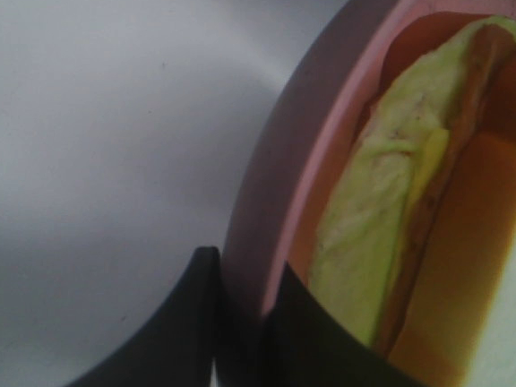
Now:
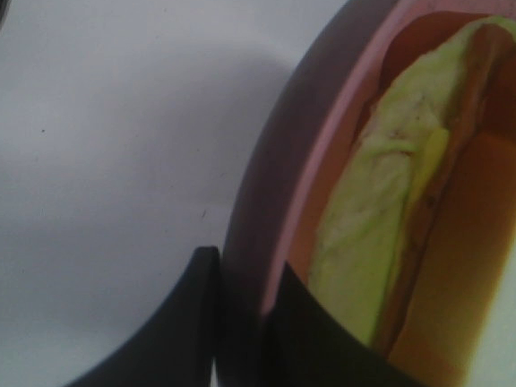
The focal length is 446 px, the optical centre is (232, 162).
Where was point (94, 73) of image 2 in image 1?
out of view
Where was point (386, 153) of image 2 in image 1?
moved
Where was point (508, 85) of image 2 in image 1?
moved
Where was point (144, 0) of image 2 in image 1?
out of view
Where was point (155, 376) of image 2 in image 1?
on the gripper
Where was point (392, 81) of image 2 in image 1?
moved
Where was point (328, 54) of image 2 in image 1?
on the gripper
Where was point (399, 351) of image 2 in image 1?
moved
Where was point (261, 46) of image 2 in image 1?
[77, 195]
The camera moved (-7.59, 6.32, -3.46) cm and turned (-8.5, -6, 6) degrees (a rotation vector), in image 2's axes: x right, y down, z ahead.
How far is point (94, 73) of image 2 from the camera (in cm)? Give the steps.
Match in image 1: out of view, so can't triangulate
Depth ≈ 23.4 cm
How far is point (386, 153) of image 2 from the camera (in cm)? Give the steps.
Match in image 1: it moved, so can't triangulate
Depth ≈ 11.9 cm
